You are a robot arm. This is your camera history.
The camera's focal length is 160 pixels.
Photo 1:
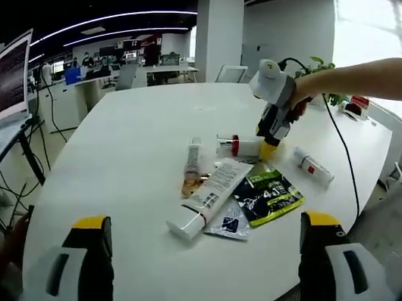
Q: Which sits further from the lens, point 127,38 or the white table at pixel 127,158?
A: Point 127,38.
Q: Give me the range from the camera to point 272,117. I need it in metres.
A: 0.332 meters.
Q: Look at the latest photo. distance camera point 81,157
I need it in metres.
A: 0.322 meters.
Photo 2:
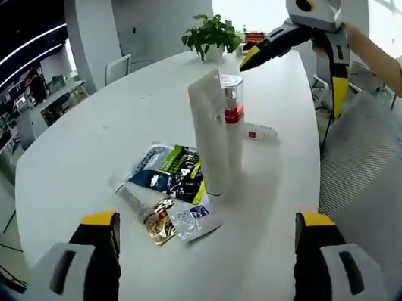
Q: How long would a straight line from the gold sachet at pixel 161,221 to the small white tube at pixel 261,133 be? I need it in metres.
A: 0.250 meters.
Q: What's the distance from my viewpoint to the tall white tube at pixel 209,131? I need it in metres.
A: 0.141 meters.
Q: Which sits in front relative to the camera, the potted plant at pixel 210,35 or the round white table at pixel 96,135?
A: The round white table.
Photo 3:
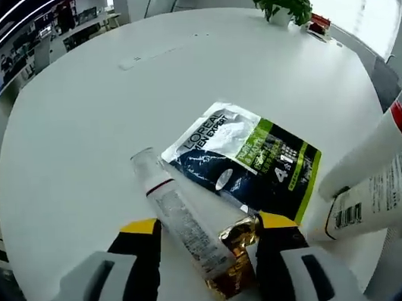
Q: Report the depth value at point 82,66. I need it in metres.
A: 0.313 meters.
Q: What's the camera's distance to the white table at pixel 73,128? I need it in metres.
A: 0.190 meters.
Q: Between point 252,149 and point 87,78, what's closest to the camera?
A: Point 252,149.
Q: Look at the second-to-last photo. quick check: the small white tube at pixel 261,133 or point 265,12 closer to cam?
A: The small white tube at pixel 261,133.
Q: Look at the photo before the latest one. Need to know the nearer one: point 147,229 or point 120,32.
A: Point 147,229.
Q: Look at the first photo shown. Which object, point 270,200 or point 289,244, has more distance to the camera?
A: Point 270,200.
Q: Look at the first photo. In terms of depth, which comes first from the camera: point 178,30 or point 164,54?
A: Point 164,54.
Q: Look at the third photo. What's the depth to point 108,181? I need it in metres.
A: 0.150 meters.
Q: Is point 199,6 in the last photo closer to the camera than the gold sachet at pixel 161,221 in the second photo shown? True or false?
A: False.
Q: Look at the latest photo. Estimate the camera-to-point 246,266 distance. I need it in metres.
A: 0.107 meters.
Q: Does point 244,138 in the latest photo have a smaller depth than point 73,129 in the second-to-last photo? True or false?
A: True.
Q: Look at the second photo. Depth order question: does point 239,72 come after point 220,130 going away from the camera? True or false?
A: True.
